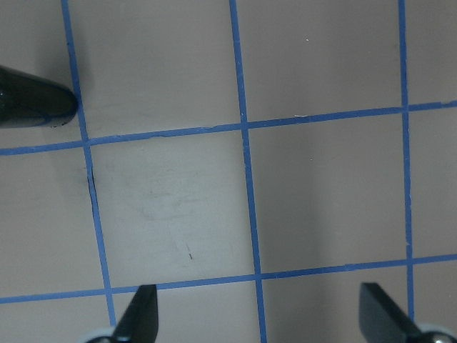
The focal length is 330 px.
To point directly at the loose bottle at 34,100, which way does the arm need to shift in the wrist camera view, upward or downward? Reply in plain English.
Up.
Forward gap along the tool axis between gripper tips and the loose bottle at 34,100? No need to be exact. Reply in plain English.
About 241 mm.
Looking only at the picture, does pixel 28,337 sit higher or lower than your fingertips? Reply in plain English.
Pixel 28,337 is lower in the picture.
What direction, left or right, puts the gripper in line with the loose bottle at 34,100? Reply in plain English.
Left, I think.
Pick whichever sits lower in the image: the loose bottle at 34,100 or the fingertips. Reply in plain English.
In the image, the fingertips appear lower than the loose bottle at 34,100.
